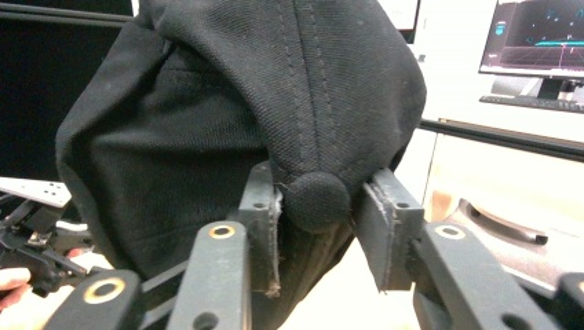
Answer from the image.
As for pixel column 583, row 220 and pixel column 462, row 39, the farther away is pixel column 462, row 39.
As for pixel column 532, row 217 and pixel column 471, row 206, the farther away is pixel column 471, row 206.
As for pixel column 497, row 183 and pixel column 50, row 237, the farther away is pixel column 497, row 183.
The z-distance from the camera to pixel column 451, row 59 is 1.62 meters.
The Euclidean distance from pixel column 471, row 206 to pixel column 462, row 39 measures 1.00 meters.
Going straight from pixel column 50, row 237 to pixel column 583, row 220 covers 1.55 meters.
